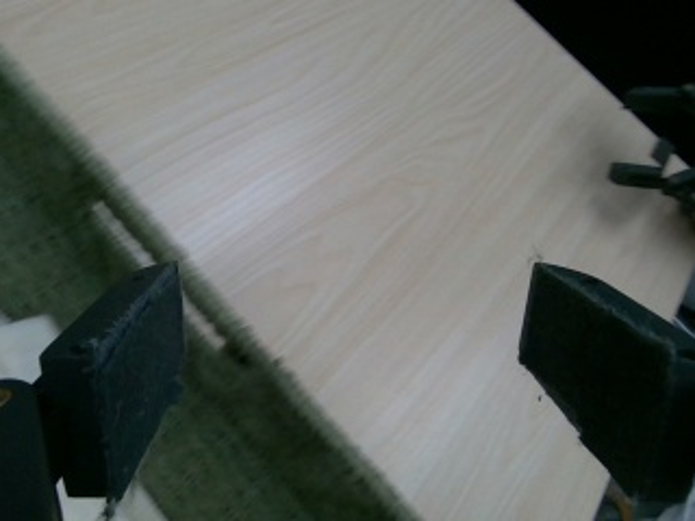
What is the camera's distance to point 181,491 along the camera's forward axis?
0.740 feet

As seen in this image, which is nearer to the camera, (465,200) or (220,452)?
(220,452)

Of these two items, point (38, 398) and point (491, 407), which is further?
point (491, 407)

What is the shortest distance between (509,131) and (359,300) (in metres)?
0.254

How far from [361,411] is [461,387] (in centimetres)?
7.6

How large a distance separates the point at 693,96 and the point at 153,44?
0.457 m

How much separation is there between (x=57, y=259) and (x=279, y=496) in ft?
0.568

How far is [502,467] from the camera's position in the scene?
1.012 ft

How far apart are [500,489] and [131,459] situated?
28.6 cm

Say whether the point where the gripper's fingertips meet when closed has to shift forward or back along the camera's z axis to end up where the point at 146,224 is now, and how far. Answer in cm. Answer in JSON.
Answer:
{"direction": "forward", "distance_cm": 3.5}

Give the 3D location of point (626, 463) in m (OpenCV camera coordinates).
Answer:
(0.043, 0.031, 0.075)

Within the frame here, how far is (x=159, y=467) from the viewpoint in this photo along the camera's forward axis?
0.226m

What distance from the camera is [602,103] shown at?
54.9 cm

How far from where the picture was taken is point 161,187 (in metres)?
0.291

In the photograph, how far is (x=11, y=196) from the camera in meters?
0.247

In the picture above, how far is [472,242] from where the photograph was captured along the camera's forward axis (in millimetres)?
379

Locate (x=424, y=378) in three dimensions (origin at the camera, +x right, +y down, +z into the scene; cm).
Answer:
(4.9, 7.7, 31.1)

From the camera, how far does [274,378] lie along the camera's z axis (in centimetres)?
15.4

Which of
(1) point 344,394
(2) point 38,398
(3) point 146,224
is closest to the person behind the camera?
(2) point 38,398

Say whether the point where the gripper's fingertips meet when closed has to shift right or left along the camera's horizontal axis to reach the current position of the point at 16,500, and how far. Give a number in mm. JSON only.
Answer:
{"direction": "left", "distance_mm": 34}

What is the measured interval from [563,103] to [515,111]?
0.079m

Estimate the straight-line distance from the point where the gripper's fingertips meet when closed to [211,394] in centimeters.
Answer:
16.1

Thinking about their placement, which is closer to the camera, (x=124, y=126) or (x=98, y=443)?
(x=98, y=443)

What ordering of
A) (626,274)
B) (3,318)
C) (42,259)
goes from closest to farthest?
(3,318)
(42,259)
(626,274)

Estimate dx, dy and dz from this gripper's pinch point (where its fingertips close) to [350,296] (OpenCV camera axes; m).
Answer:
(0.000, 0.016, 0.199)

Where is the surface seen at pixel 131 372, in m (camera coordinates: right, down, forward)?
(-0.034, 0.018, 0.072)

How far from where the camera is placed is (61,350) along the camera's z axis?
0.062 m
